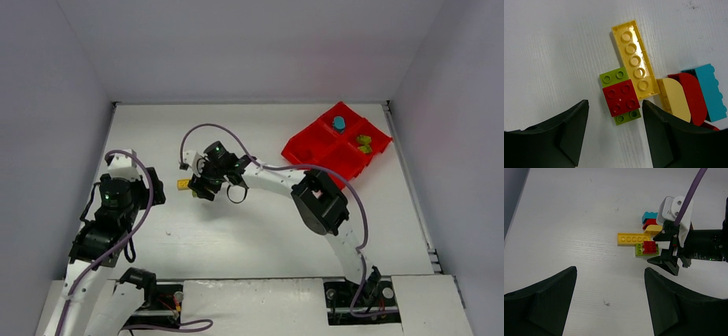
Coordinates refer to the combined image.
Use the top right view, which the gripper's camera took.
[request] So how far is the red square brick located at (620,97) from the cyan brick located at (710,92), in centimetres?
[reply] They're about 9.8 centimetres apart.
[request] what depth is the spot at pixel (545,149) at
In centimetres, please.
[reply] I'd say 6.2 centimetres.
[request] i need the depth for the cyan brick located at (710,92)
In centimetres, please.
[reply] That's 14.8 centimetres.
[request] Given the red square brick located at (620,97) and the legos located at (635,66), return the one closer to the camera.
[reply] That's the red square brick.
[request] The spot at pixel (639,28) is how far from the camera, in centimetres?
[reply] Roughly 17.7 centimetres from the viewpoint.
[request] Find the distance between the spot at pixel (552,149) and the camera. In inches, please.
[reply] Its depth is about 2.7 inches.
